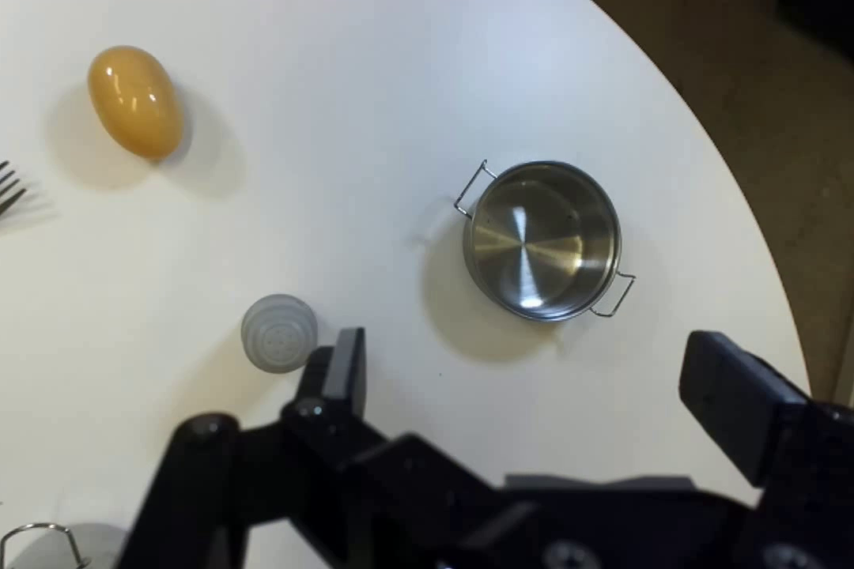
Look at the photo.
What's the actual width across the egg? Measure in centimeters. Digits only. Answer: 4.1
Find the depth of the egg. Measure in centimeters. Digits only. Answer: 30.1
